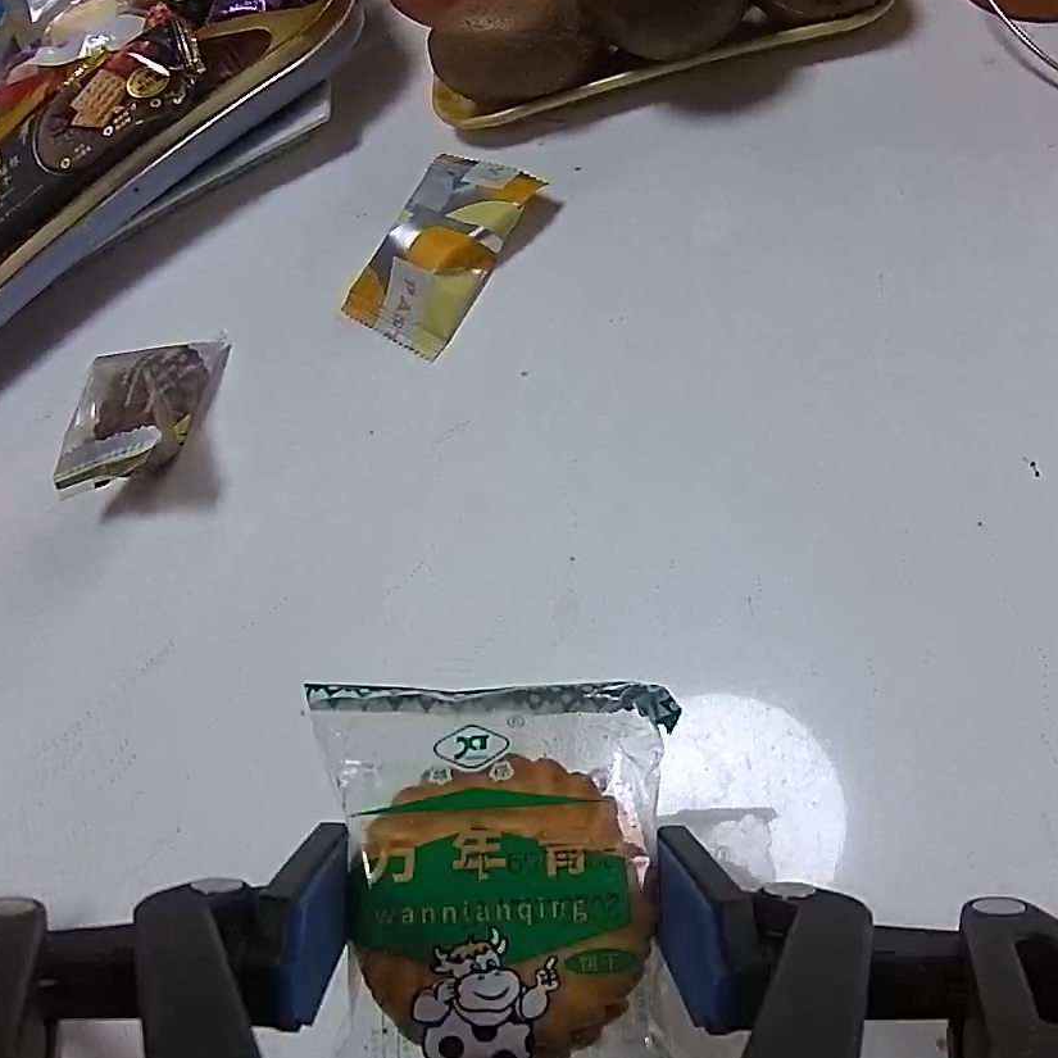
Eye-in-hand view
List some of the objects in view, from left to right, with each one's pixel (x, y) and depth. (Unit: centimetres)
1. small clear snack packet: [136, 411], 31.6 cm
2. yellow snack packet: [423, 278], 31.1 cm

